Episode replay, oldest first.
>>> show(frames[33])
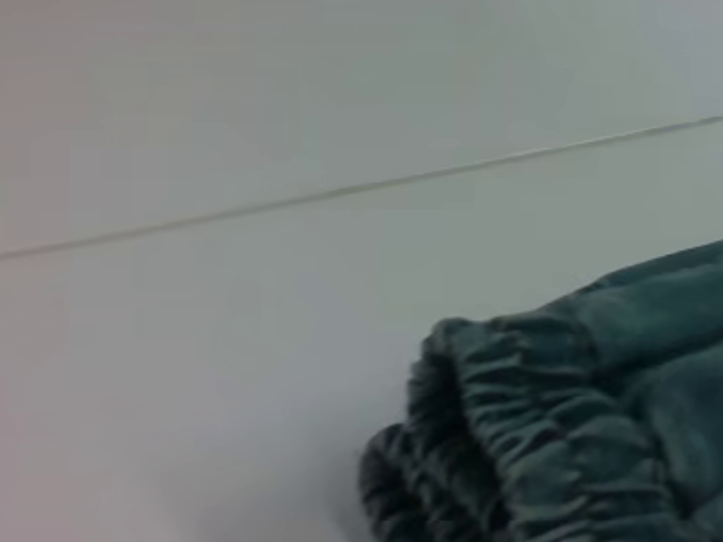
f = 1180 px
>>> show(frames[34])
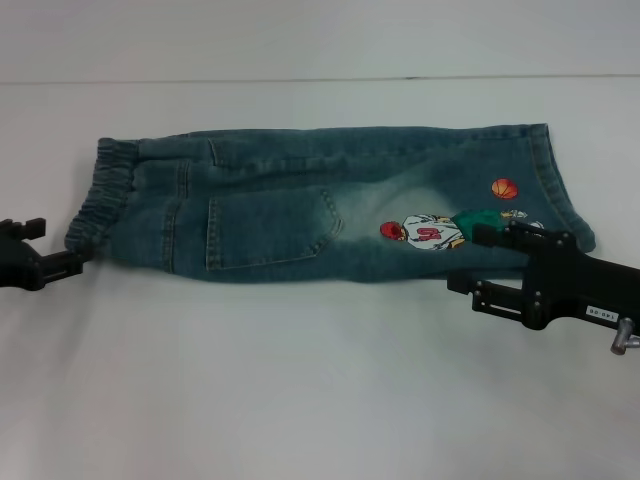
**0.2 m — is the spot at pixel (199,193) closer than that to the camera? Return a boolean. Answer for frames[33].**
False

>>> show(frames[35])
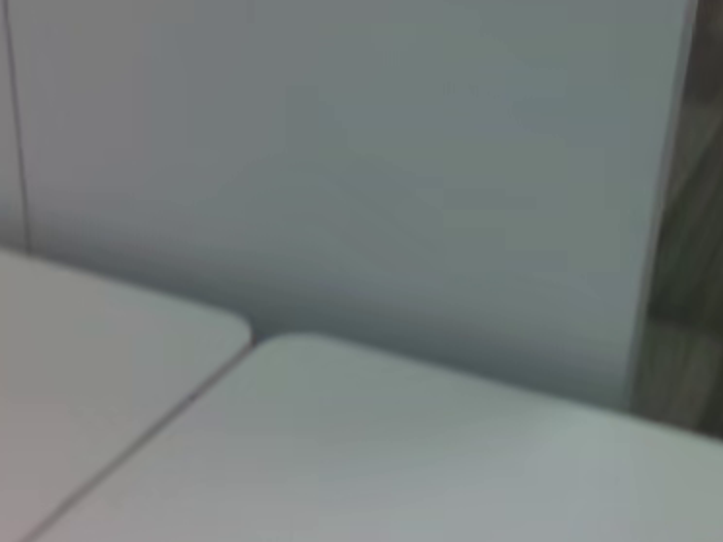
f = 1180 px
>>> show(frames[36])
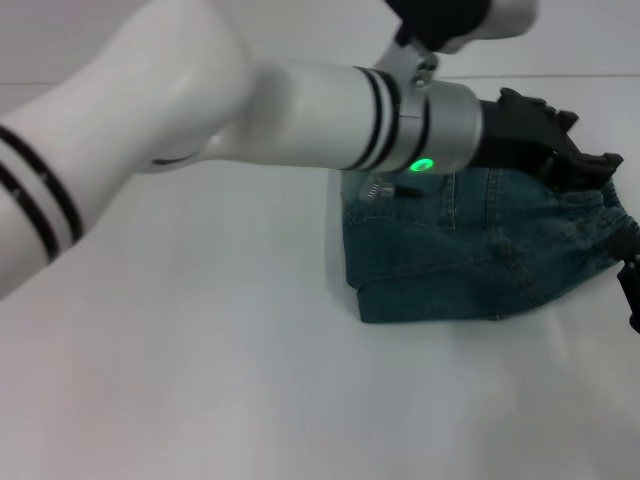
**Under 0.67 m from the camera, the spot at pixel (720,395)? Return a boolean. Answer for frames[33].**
True

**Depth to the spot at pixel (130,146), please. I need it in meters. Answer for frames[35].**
0.703 m.

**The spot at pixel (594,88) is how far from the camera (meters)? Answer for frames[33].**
0.521 m.

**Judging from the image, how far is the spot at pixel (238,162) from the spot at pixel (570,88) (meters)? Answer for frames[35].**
0.201 m.

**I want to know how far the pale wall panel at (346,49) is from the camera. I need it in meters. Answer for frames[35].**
0.620 m.

